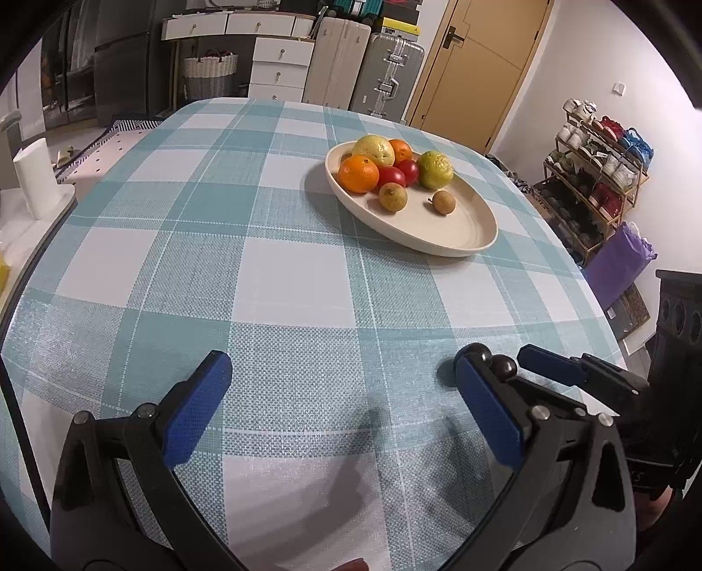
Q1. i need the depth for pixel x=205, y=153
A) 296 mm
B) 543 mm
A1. A

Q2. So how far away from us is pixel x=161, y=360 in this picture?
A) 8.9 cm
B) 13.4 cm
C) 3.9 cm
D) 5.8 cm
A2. B

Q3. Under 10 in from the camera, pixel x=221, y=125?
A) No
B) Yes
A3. A

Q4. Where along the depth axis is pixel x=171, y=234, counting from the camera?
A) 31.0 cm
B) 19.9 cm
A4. B

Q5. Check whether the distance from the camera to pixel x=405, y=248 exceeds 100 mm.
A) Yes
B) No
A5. A

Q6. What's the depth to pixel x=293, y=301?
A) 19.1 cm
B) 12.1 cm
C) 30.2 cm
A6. A

